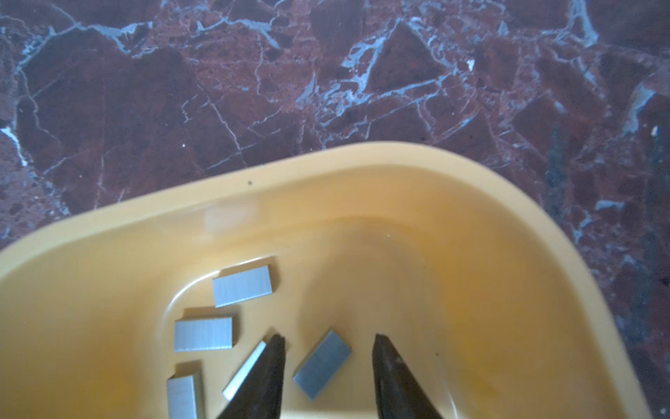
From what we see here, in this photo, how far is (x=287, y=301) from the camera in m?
0.113

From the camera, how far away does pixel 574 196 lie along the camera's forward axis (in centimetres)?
12.3

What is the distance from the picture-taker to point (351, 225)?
11.7 cm

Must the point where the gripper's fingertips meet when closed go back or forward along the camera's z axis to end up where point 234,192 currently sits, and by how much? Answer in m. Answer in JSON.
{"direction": "back", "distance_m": 0.037}

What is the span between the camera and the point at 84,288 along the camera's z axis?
0.074 meters

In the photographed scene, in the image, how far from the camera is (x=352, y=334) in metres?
0.111

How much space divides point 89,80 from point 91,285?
12.8 cm

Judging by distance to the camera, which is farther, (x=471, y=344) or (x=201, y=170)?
(x=201, y=170)

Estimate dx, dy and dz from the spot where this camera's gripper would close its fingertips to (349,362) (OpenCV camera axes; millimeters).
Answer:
(12, 15, 15)

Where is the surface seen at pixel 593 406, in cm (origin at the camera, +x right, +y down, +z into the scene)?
(6.3, 4.3, 5.6)

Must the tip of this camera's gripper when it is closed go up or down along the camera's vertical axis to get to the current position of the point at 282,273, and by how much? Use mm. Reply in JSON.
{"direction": "up", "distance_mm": 22}

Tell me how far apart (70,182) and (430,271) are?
19.3cm

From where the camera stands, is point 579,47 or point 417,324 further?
point 579,47

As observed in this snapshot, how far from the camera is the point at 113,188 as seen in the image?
127mm

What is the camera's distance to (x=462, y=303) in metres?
0.094

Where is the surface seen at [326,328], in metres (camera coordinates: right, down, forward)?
(0.000, 0.052, 0.111)

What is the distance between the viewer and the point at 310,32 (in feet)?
0.456

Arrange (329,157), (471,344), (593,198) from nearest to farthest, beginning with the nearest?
1. (329,157)
2. (471,344)
3. (593,198)

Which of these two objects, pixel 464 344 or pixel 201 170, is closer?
pixel 464 344

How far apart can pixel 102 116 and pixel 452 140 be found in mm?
196

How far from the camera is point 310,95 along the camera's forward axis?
13.3 centimetres

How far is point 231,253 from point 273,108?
0.077m

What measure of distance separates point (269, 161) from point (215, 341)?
0.085 m

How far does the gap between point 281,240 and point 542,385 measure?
103 millimetres

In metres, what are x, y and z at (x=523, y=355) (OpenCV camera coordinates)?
(0.060, 0.041, 0.072)

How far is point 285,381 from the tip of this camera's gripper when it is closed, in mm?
32

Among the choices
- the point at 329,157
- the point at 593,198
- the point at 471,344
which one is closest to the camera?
the point at 329,157
